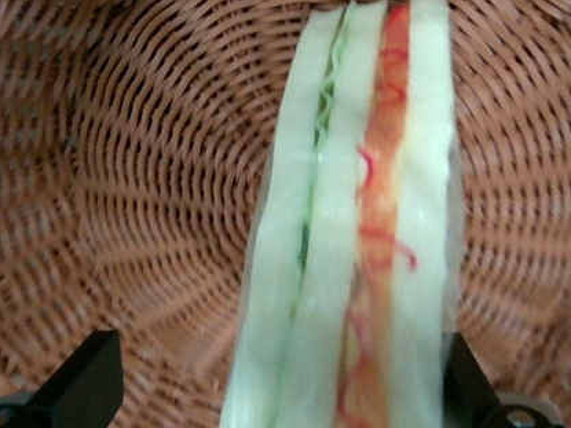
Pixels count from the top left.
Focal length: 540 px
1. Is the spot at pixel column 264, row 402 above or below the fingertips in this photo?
below
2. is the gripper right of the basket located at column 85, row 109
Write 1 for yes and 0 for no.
1
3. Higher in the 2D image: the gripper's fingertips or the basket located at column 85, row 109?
the basket located at column 85, row 109
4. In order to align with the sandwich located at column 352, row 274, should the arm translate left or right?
right
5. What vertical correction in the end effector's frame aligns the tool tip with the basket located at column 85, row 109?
6.7cm up
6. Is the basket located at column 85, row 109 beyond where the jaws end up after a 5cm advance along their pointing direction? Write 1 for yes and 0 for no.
1
